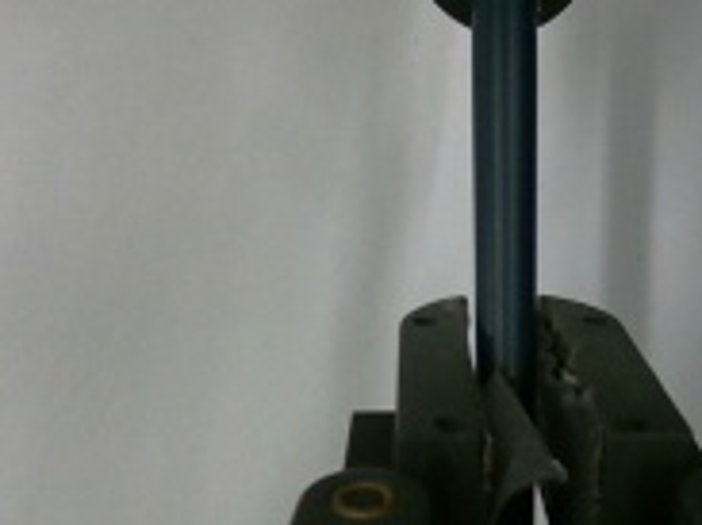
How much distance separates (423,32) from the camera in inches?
6.71

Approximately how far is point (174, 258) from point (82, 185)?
28 millimetres

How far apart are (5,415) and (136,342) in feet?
0.09

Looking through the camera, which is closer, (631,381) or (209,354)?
(631,381)

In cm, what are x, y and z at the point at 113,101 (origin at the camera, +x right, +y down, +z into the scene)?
(-4.9, -3.4, 18.3)

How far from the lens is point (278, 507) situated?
14.5 cm

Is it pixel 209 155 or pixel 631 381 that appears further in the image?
pixel 209 155

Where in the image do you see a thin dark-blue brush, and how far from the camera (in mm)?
(500, 162), 92 mm

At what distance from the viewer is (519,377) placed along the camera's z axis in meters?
0.09

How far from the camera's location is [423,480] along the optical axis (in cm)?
7.5

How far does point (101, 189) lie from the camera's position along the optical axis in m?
0.18

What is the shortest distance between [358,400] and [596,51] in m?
0.08

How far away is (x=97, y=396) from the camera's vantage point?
0.16 metres

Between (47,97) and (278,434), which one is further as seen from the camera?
(47,97)

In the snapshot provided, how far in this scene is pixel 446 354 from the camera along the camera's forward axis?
9.2cm

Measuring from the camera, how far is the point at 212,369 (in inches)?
6.18

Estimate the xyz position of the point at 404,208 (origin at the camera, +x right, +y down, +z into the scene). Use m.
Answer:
(0.011, -0.010, 0.158)

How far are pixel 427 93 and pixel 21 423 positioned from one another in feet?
0.33
